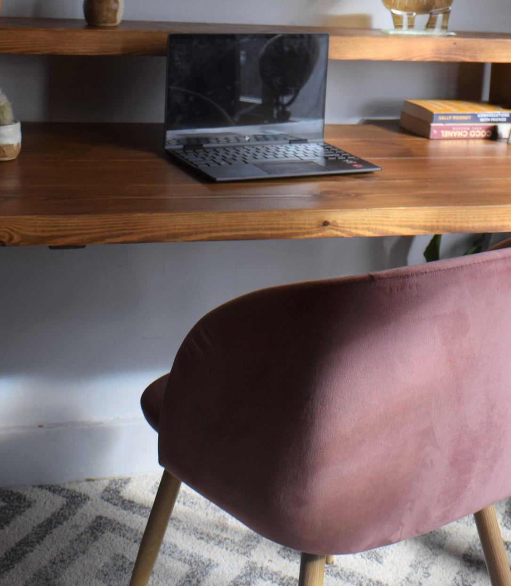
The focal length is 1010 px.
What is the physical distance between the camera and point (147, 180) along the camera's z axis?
161 centimetres

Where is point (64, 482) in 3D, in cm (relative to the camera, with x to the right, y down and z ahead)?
(-41, 41, 217)

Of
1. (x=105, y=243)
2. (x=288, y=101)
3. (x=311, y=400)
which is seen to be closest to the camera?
(x=311, y=400)

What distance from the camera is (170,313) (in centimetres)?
216

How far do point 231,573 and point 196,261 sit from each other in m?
0.65

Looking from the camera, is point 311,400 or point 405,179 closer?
point 311,400

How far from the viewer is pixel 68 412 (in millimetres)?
2160

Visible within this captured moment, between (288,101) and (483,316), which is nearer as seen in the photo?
(483,316)

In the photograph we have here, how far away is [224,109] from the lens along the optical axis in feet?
5.98

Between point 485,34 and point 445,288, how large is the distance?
1.17 meters

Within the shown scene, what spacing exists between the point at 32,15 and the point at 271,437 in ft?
3.54

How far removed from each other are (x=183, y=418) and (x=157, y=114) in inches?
35.4

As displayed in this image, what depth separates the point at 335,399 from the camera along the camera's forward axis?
1124 millimetres

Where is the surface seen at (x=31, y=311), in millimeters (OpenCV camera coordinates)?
(-457, 38, 2066)

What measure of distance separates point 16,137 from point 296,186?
1.53ft

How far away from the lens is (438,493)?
1.27 meters

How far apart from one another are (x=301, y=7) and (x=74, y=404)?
948 mm

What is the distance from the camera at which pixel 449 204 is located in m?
1.57

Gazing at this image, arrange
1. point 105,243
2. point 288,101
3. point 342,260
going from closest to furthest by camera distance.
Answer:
point 105,243
point 288,101
point 342,260

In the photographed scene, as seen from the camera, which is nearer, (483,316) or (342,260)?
(483,316)

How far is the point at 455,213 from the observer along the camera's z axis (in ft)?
5.15

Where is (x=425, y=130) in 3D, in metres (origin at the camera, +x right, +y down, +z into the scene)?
(0.34, -0.33, 2.03)

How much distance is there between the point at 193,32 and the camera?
69.0 inches
